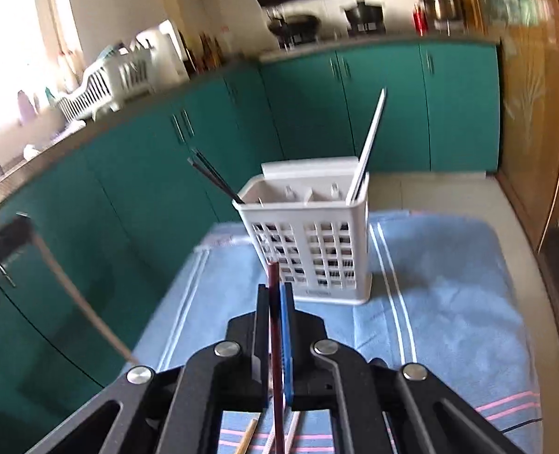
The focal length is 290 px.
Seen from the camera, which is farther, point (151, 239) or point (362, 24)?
point (362, 24)

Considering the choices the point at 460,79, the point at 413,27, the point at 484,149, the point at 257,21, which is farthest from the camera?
the point at 257,21

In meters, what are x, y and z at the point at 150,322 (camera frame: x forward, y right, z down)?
(0.414, -0.208, 0.156)

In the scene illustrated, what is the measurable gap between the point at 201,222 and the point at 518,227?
1358mm

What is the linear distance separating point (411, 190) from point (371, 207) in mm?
264

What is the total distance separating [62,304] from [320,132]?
4.688ft

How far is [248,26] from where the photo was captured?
5.385 feet

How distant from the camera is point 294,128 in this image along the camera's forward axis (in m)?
1.544

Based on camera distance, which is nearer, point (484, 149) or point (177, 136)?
point (177, 136)

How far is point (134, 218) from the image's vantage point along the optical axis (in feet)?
2.396

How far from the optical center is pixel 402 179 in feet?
4.904

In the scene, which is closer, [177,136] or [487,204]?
[177,136]

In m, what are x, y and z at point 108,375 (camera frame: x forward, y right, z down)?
(0.611, -0.469, 0.415)

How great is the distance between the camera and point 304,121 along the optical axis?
4.924 feet

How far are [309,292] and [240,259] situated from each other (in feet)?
0.526

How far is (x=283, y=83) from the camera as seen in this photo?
1.395 metres

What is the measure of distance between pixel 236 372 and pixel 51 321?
68.9 centimetres

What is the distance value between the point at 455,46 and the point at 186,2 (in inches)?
64.80

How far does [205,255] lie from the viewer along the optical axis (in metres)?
0.523

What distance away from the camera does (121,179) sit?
2.246 feet

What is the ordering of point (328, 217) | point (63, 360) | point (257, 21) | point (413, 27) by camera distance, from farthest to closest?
point (257, 21) → point (413, 27) → point (63, 360) → point (328, 217)

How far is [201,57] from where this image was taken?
59.03 inches

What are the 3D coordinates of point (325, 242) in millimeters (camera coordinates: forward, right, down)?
(307, 50, 16)
